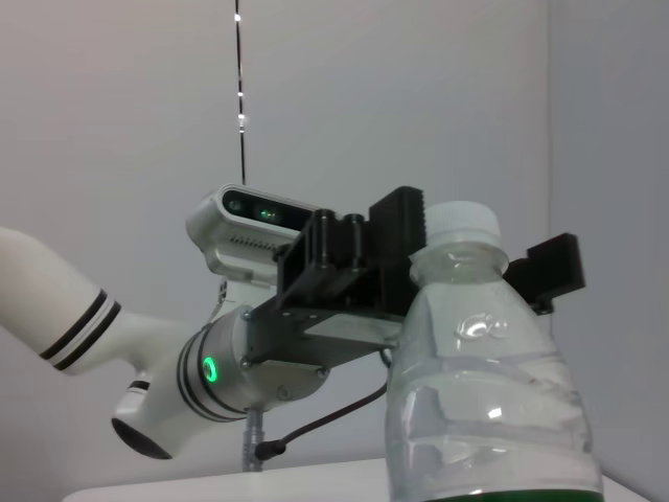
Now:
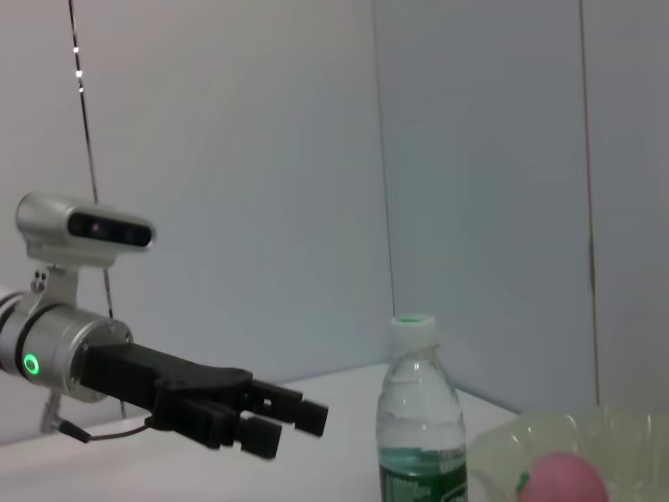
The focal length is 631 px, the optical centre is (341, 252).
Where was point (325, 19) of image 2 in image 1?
[496, 58]
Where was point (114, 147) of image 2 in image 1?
[268, 187]
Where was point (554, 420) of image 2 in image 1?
out of view
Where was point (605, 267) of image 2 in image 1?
out of view
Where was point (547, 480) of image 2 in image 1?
out of view
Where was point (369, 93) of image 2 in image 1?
[540, 138]
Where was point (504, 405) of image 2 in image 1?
out of view
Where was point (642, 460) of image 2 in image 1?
out of view
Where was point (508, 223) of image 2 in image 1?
out of view
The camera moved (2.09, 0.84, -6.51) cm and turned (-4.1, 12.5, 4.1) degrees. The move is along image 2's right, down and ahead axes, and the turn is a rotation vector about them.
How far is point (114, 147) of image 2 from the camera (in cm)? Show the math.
Match in image 1: (268, 187)
Lens distortion: small
Corrected for the turn = (268, 187) rotated by (4.1, -12.5, -4.1) degrees = (114, 147)
Shift in x = 114 − 114 = 0 px, too small to triangulate
Depth ≈ 78.6 cm
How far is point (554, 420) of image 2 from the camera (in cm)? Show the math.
Match in image 1: out of view, so can't triangulate
Depth ≈ 56.9 cm
